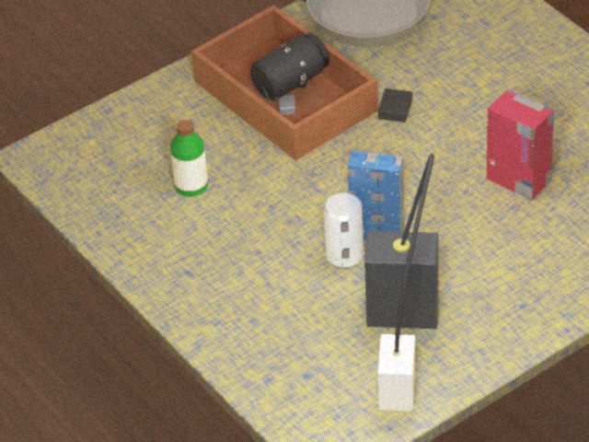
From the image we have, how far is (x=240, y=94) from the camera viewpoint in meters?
4.229

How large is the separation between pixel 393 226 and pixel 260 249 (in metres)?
0.237

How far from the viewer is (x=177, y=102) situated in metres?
4.313

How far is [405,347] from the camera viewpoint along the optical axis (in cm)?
371.5

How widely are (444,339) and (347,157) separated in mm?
481

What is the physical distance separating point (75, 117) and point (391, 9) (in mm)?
661

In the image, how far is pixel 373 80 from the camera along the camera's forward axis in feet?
13.842

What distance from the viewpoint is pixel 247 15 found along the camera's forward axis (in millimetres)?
5761

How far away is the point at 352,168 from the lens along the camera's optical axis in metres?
3.913

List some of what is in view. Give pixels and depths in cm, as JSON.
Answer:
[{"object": "can", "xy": [343, 229], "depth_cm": 391.4}, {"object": "jar", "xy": [289, 66], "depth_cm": 418.3}]

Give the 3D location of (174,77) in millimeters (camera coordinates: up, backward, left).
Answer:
(272, -4365, 228)

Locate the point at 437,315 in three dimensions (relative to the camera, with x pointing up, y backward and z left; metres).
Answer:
(-0.159, -3.884, -0.242)

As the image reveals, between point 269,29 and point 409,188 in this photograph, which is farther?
point 269,29

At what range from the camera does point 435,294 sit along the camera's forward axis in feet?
12.491

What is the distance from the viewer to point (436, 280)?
378.4 cm

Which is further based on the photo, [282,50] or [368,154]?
[282,50]

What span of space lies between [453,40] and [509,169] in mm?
432
